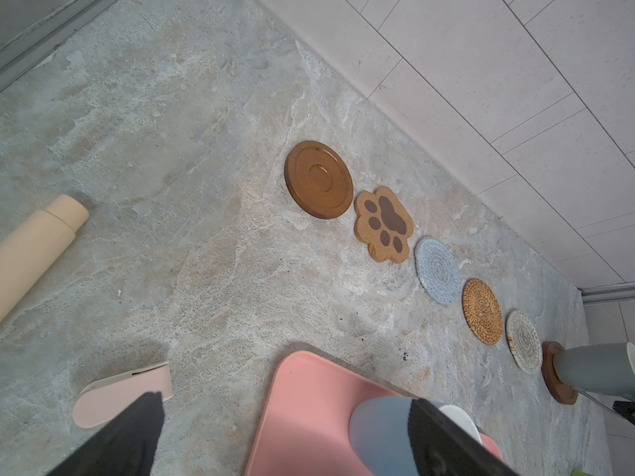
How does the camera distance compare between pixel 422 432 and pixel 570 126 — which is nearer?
pixel 422 432

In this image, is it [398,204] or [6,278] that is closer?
[6,278]

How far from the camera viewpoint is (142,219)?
0.245 m

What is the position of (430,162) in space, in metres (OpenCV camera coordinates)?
(0.221, -0.141, 0.570)

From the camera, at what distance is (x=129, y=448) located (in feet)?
0.211

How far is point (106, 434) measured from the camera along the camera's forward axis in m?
0.062

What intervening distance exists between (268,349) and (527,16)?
21.47 inches

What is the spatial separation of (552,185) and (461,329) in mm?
379

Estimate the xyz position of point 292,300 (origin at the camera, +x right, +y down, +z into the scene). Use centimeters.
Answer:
(-3.1, 6.9, 30.7)

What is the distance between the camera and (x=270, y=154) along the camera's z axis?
0.355 m

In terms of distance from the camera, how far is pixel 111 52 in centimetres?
27.9

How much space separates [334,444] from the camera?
11.01 inches

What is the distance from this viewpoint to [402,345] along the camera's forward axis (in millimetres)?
379

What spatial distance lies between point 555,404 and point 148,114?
2.675 feet

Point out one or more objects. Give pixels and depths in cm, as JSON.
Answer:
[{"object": "brown wooden coaster", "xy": [551, 382], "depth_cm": 54.9}]

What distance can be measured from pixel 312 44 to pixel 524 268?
0.637 meters

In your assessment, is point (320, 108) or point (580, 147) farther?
point (580, 147)

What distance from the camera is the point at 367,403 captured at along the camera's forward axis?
299 mm
